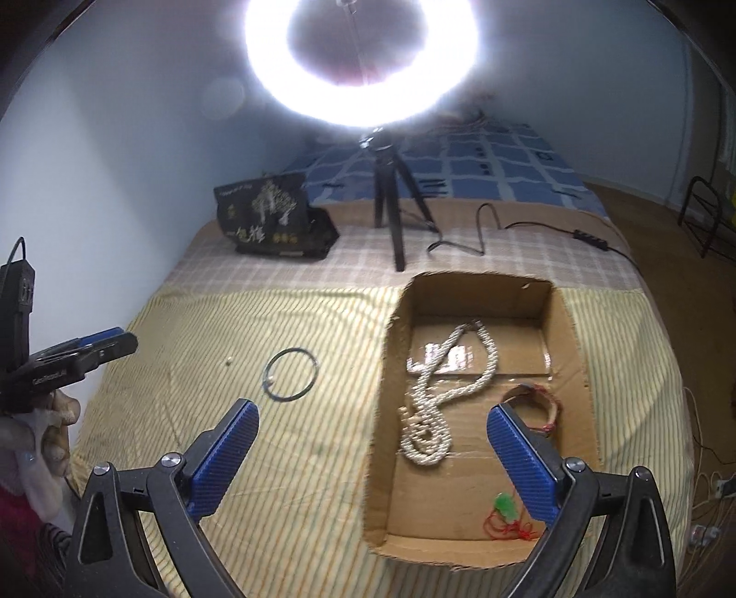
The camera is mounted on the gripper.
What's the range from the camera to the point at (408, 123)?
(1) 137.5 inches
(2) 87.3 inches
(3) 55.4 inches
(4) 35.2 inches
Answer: 4
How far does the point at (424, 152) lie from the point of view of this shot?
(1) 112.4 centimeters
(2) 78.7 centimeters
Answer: 2
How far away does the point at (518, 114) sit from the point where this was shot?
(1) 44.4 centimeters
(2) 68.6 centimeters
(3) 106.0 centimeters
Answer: 3
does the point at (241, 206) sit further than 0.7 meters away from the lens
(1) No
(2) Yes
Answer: 1
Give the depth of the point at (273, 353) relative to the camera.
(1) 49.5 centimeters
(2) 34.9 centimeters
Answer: 2
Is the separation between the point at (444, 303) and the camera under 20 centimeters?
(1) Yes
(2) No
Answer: 2
